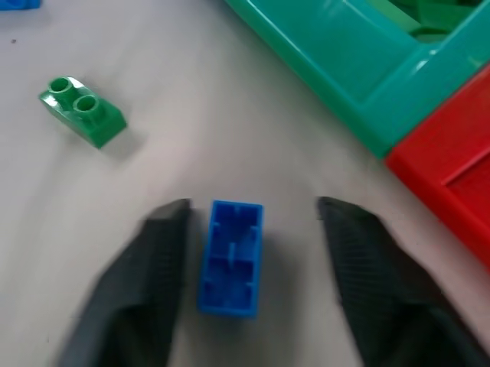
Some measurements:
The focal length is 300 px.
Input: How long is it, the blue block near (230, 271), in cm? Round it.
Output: 3 cm
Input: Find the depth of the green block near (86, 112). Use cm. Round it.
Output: 11 cm
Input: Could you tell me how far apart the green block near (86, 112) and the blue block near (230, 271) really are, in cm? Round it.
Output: 8 cm
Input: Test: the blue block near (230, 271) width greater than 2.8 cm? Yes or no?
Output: No
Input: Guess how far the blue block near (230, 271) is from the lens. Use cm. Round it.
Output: 9 cm
